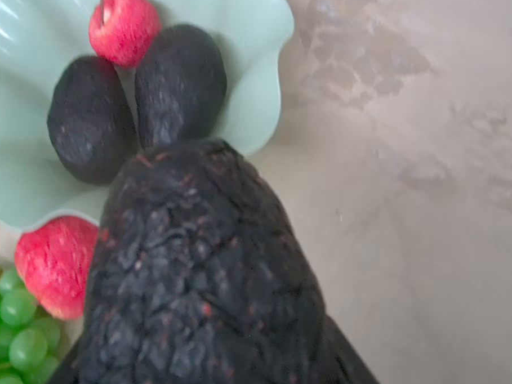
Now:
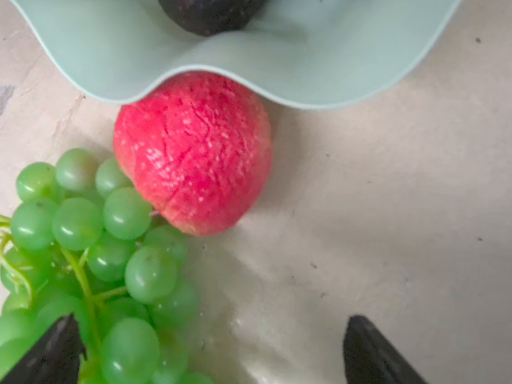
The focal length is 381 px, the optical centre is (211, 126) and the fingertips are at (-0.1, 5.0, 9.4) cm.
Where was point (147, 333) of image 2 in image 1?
out of view
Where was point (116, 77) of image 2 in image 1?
[24, 213]
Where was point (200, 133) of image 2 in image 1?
[69, 249]
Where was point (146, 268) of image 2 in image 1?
[26, 343]
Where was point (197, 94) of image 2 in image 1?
[71, 226]
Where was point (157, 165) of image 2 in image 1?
[41, 270]
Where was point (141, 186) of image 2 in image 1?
[29, 284]
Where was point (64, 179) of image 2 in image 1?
out of view
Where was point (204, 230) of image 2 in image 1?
[66, 314]
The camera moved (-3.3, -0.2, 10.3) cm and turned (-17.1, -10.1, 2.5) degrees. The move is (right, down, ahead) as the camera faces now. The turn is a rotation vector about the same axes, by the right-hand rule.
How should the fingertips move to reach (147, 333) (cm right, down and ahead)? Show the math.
Match in image 1: out of view, so can't triangulate
Estimated depth: about 12.0 cm
Right of the camera: about -2.0 cm
Down from the camera: about 6.1 cm
Offset = (right, down, depth) - fingertips = (-2.0, 6.1, 12.0) - (-0.1, 5.0, 9.4) = (-1.9, 1.1, 2.6) cm
Between the fingers? no
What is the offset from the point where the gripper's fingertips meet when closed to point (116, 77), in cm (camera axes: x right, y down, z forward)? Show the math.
Match in image 1: (24, 213)
Lens distortion: small, but non-square pixels can throw off triangulation
Estimated depth: about 12.9 cm
Right of the camera = (x - centre x) * depth / focal length = (116 - 211) * 12.9 / 381 = -3.2 cm
Down from the camera = (y - centre y) * depth / focal length = (77 - 126) * 12.9 / 381 = -1.7 cm
Offset = (right, down, depth) - fingertips = (-3.2, -1.7, 12.9) - (-0.1, 5.0, 9.4) = (-3.1, -6.7, 3.5) cm
Between the fingers? no
